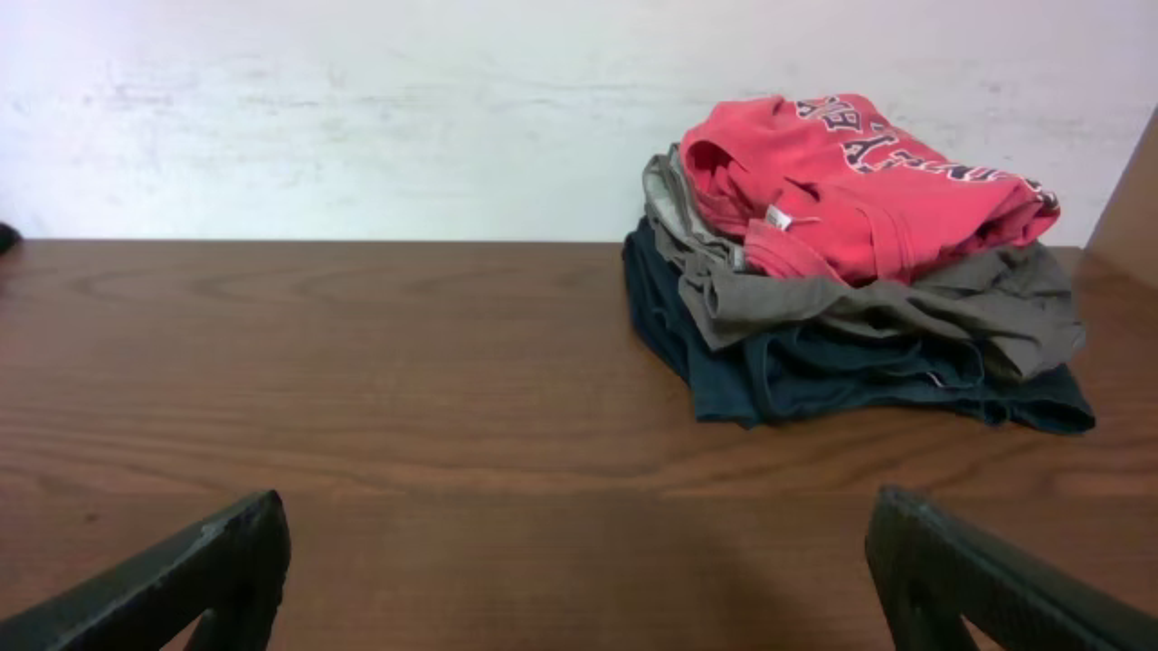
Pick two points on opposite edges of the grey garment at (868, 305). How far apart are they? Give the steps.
Real size ≈ 24.6 cm
Opposite edges: (681, 297), (1076, 314)
Size in the image = √((1076 − 681)² + (314 − 297)²) = 395 px
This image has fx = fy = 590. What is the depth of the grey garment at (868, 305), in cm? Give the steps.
Depth = focal length × real size ÷ size in the image = 590 × 24.6 ÷ 395 = 36.7 cm
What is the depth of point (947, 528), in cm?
7.7
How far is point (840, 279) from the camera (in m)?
0.33
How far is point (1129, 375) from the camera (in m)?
0.42
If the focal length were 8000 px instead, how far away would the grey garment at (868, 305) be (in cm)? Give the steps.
Depth = focal length × real size ÷ size in the image = 8000 × 24.6 ÷ 395 = 498.2 cm
